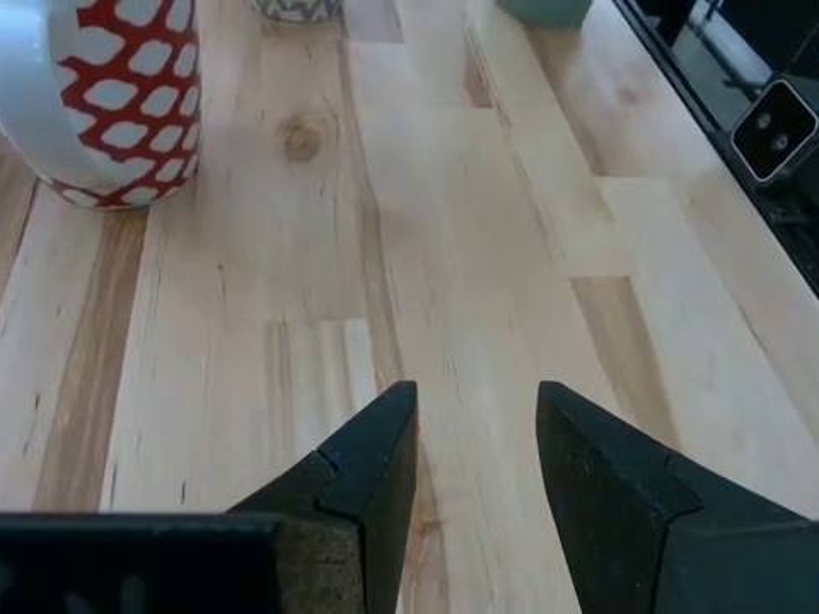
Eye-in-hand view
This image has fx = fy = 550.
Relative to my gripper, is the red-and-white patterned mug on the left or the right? left
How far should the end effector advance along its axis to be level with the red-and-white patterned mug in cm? about 8.7 cm
